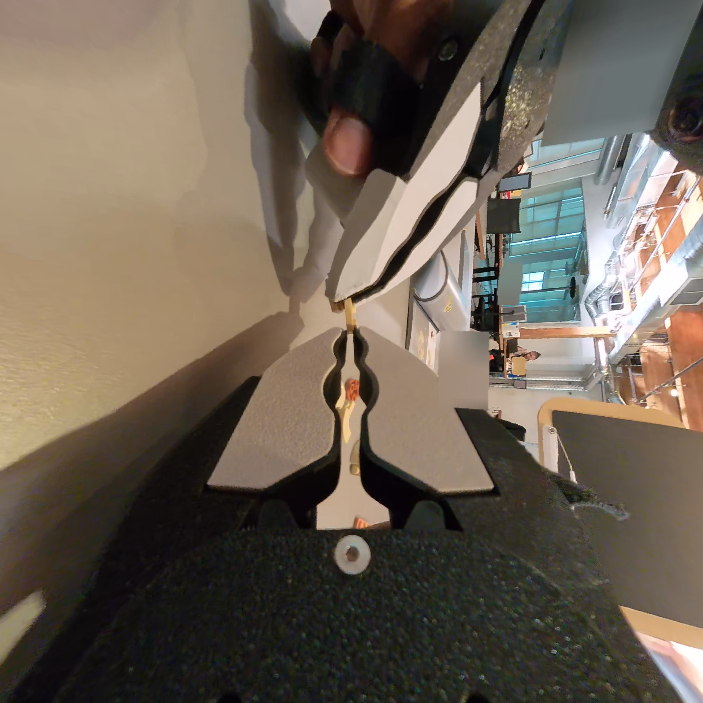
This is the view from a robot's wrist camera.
### How far apart are pixel (177, 574) and pixel (623, 489) in real space, point to point?
Approximately 688 millimetres.

### What's the straight distance from pixel (284, 452) over to pixel (274, 322)?
Approximately 84 millimetres.

### Compare pixel (274, 322) with pixel (623, 489): which one is closer to the camera?
Pixel (274, 322).

